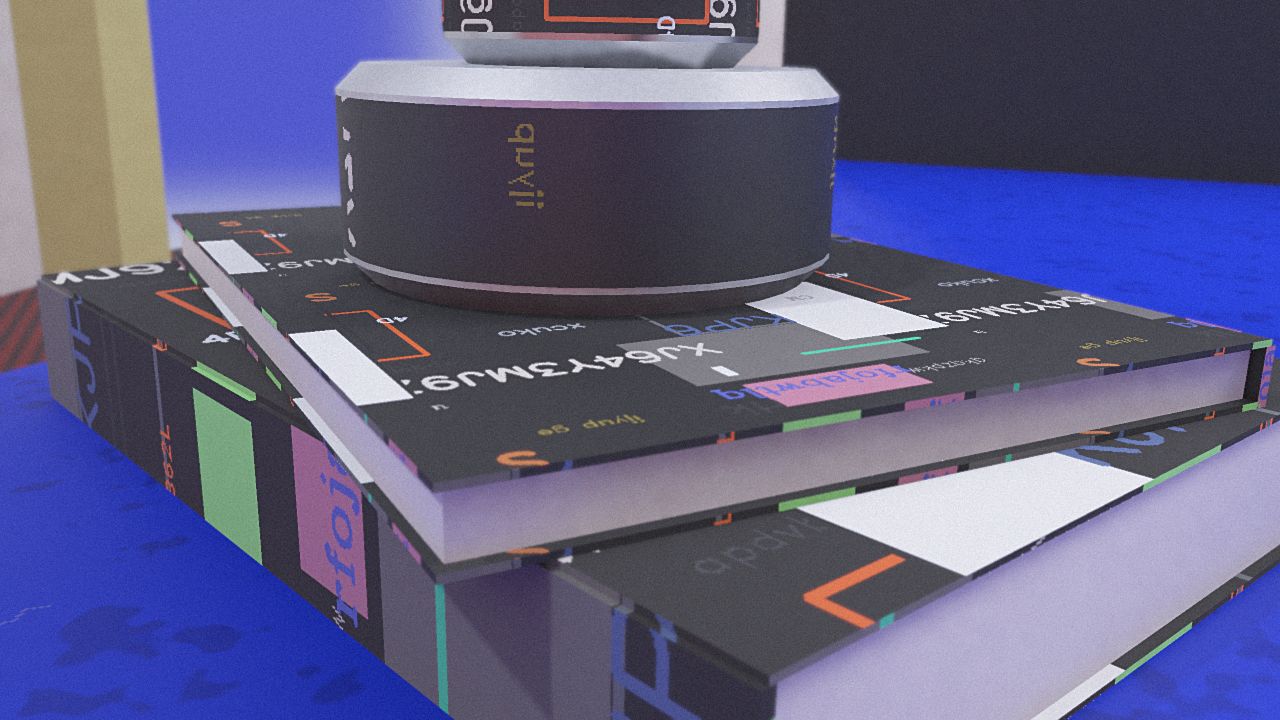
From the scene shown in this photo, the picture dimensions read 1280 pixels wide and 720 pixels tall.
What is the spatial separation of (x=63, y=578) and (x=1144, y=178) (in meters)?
0.688

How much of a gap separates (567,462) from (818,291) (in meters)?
0.088

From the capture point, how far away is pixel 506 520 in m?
0.110

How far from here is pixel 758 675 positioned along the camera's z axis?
0.093 metres

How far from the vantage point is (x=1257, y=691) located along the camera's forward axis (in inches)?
5.51

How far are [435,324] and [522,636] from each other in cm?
5.7

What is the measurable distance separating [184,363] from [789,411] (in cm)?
10.4

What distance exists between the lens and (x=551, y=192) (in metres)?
0.158

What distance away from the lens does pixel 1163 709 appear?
0.446ft

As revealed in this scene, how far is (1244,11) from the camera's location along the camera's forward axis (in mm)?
664

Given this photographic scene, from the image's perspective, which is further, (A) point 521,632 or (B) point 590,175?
(B) point 590,175

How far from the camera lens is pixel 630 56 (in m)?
0.170

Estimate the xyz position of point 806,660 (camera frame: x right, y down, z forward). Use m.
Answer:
(0.014, 0.025, 0.095)

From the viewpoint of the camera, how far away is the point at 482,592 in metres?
0.122

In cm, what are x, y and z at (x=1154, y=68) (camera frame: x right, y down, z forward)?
(31.3, -17.7, 69.1)

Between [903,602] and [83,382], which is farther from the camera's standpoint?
[83,382]

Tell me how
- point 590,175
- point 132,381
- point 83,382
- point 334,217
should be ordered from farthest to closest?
point 334,217
point 83,382
point 132,381
point 590,175
